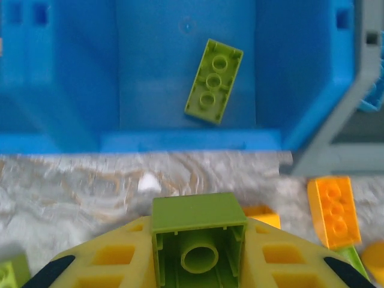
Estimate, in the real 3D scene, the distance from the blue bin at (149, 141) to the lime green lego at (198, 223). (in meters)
about 0.097m

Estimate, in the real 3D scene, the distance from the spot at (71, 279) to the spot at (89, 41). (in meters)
about 0.136m

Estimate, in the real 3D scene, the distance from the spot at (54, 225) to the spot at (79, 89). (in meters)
about 0.150m

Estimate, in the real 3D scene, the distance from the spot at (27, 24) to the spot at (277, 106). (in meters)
about 0.158m

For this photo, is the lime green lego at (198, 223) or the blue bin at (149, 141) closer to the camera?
the lime green lego

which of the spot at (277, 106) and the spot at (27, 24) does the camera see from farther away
the spot at (277, 106)

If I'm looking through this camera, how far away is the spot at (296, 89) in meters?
about 0.152m

